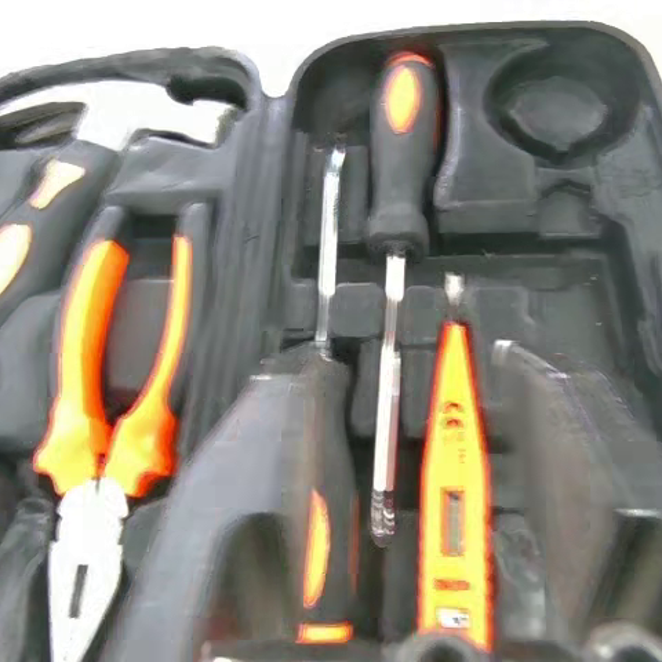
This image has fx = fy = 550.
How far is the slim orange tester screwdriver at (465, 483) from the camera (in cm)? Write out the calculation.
Actual size ≈ 1.9 cm
Edge pixels: (422, 483), (490, 483)
Size in the image = 490 - 422 = 68 px
Distance from the camera = focal length · actual size / size in the image = 550 · 1.9 / 68 = 15.4 cm
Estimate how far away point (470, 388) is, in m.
0.162
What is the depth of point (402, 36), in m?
0.218
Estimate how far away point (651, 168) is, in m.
0.182
